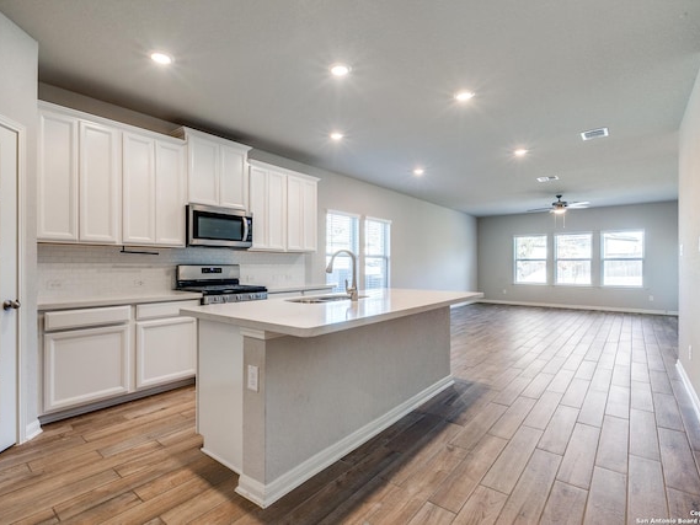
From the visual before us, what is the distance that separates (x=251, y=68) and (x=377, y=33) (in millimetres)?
988

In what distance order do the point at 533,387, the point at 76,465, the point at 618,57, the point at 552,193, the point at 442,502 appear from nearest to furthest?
1. the point at 442,502
2. the point at 76,465
3. the point at 618,57
4. the point at 533,387
5. the point at 552,193

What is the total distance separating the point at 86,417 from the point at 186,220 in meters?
1.79

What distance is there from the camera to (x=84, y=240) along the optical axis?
2881mm

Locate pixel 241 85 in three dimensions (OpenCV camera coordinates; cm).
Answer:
(-88, -144, 299)

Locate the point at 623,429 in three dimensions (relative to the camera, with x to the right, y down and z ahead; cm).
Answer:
(190, 116, 257)

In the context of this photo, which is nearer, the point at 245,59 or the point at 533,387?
the point at 245,59

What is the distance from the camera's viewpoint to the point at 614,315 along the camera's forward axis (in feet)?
26.7

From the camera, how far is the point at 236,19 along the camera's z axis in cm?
220

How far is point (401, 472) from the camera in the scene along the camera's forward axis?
2031 mm

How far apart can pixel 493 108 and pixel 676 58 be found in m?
1.25

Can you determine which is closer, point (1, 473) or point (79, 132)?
point (1, 473)

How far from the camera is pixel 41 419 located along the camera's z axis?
2617mm

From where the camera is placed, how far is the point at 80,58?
8.45 feet

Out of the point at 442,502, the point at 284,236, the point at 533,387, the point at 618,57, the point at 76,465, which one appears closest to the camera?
the point at 442,502

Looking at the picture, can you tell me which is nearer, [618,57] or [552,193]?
[618,57]

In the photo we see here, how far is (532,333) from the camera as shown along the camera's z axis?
5.99 metres

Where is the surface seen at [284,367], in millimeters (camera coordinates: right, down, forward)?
(-335, 538, 1895)

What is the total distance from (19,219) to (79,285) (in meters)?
0.92

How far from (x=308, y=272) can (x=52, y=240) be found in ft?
9.96

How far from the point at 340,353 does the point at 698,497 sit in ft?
6.28

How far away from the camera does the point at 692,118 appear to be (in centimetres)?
313

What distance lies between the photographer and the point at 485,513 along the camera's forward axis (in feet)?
5.60
